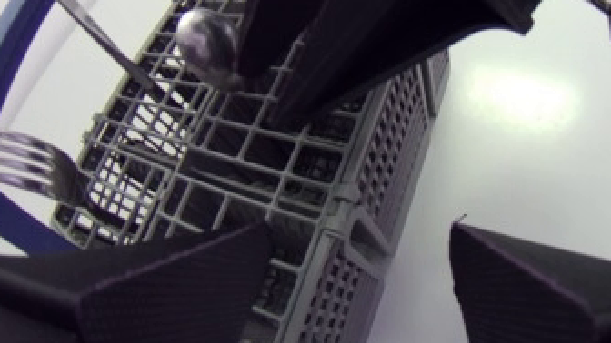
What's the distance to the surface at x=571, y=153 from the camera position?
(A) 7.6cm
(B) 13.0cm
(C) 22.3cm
(C)
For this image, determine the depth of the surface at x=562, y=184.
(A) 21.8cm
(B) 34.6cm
(A)
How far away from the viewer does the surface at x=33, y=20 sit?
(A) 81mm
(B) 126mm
(A)
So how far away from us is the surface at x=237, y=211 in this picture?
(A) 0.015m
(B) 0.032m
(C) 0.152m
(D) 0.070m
(C)
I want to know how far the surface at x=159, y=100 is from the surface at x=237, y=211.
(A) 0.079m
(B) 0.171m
(A)
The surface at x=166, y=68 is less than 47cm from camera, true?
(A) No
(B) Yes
(B)
